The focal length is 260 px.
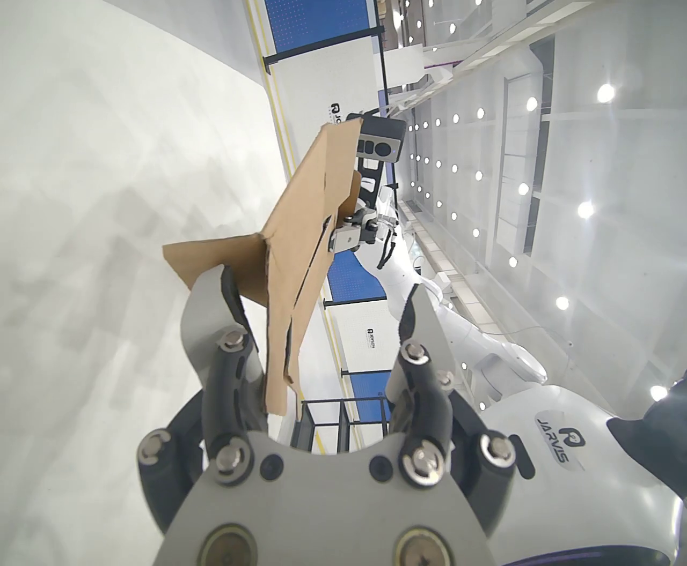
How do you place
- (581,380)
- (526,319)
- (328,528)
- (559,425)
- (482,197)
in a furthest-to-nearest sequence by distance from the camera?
(482,197), (526,319), (581,380), (559,425), (328,528)

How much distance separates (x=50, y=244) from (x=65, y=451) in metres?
0.12

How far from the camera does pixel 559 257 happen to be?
12.434 ft

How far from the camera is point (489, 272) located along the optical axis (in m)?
5.37

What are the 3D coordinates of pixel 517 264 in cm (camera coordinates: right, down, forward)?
(352.6, -43.2, 467.9)

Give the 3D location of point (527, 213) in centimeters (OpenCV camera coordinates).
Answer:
(344.5, -128.9, 428.6)

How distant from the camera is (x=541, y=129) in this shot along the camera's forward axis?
3.65 meters

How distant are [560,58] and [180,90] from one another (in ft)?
16.98

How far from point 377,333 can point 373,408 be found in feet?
3.77

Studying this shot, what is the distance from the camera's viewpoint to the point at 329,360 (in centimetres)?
363.2

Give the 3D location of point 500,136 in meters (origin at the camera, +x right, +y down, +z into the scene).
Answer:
(3.086, -2.705, 4.416)

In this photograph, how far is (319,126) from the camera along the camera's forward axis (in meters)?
2.72

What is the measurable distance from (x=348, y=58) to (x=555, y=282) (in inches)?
170.12

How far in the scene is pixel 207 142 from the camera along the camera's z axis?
0.33 metres

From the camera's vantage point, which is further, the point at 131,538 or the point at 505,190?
the point at 505,190

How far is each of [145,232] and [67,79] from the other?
0.12 meters

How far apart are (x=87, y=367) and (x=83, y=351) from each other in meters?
0.01

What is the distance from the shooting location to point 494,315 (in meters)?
5.34

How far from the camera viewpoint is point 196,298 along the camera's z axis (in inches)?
3.80

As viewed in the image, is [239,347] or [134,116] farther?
[134,116]

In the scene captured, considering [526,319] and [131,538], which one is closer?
[131,538]

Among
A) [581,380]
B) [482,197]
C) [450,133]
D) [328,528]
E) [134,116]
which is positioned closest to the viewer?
[328,528]

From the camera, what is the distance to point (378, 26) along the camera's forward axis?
2.21 metres
